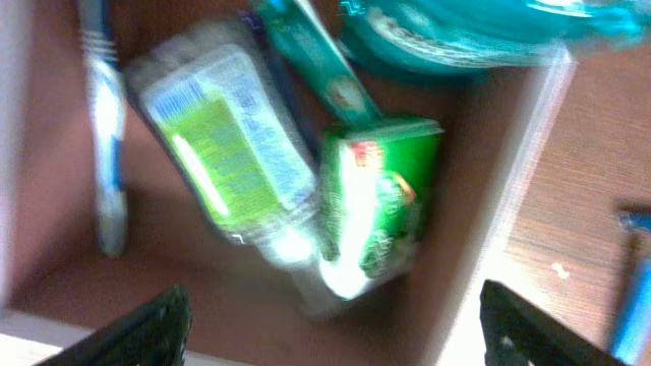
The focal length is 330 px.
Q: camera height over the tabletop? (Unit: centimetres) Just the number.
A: 20.8
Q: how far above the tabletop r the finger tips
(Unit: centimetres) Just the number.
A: 12.2
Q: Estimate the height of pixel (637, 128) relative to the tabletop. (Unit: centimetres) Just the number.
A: 0.0
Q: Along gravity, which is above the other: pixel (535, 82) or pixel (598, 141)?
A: pixel (535, 82)
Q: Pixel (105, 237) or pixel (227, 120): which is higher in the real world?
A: pixel (227, 120)
